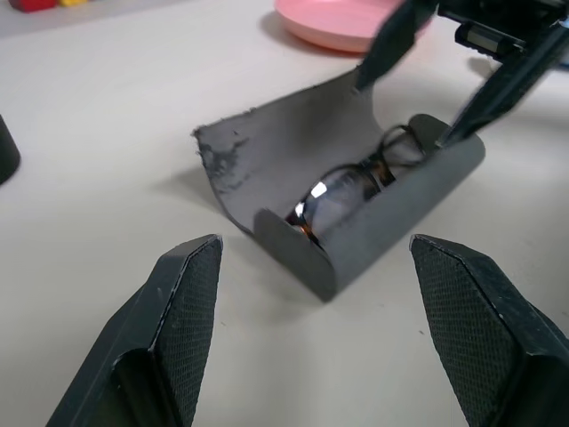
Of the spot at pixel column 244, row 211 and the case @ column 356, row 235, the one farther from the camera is the spot at pixel column 244, row 211.
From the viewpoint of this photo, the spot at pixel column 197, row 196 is eight inches away.
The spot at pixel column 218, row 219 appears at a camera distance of eight inches.
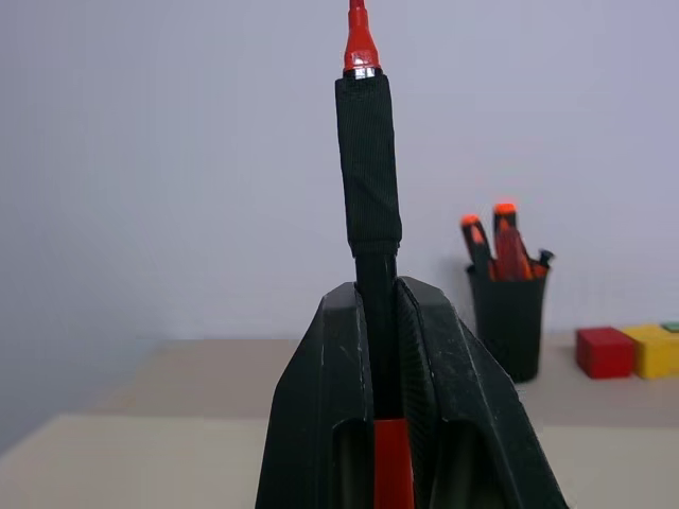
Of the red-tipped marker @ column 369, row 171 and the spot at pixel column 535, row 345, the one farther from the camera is the spot at pixel column 535, row 345.
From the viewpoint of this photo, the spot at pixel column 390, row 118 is four inches away.
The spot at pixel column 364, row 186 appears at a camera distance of four inches.
